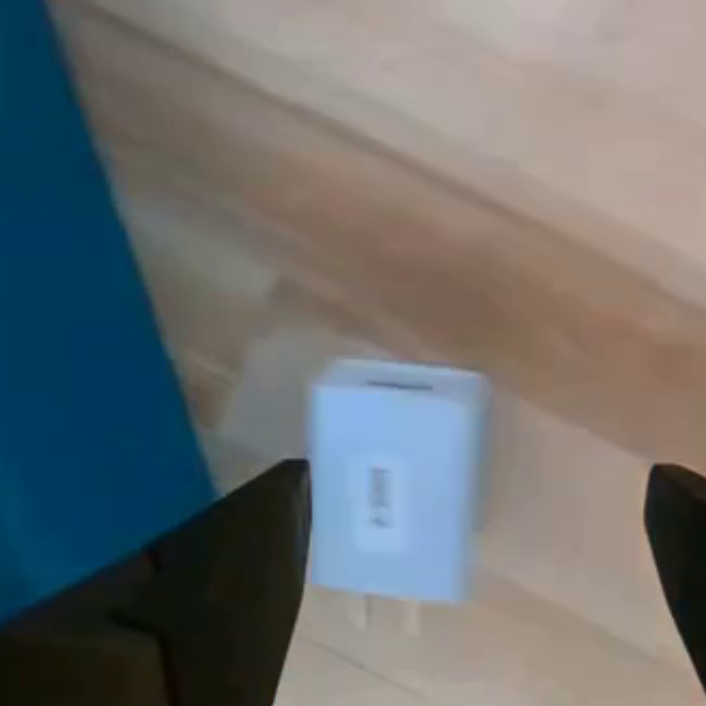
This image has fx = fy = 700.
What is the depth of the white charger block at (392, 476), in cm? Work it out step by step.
Actual size ≈ 4.8 cm
Edge pixels: (381, 594), (403, 365)
Apparent size = √((403 - 381)² + (594 - 365)²) = 230 px
Distance = focal length × actual size / apparent size = 700 × 4.8 / 230 = 14.6 cm
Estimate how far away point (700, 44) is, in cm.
13.1
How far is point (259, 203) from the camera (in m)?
0.152
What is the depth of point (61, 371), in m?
0.124
